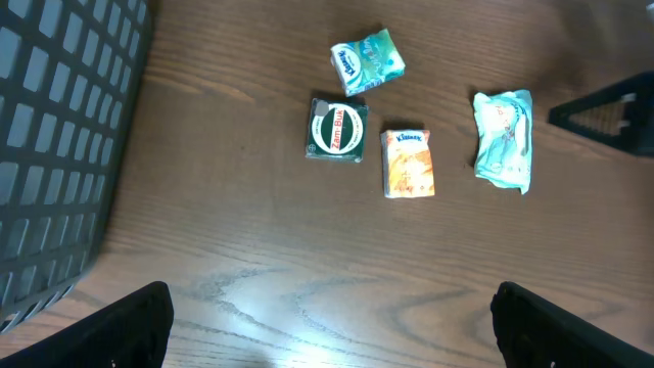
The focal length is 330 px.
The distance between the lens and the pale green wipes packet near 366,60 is fourteen inches.
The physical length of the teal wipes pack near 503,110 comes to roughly four inches.
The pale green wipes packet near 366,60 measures three inches across.
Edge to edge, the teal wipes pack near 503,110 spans two inches.
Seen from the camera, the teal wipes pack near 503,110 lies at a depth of fifteen inches.
